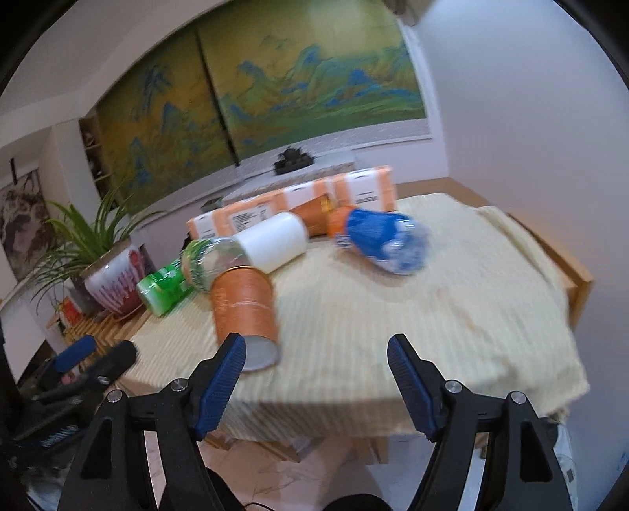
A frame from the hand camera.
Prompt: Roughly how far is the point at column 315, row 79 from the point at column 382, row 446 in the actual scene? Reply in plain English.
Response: The distance is about 198.8 cm.

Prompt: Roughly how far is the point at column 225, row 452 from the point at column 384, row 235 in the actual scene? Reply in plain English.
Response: The distance is about 105.5 cm.

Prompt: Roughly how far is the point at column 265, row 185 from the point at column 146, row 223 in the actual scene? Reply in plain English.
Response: The distance is about 182.2 cm.

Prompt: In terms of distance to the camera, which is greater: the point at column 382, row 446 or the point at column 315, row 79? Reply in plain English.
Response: The point at column 315, row 79, by depth.

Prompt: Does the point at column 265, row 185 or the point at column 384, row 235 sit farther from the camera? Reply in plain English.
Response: The point at column 265, row 185 is the more distant one.

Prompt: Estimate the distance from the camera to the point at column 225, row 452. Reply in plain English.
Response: I'd estimate 76.0 cm.

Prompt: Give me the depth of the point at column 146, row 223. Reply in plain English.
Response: I'd estimate 208.0 cm.

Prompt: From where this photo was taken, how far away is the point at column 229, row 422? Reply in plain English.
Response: Looks like 20.8 cm.

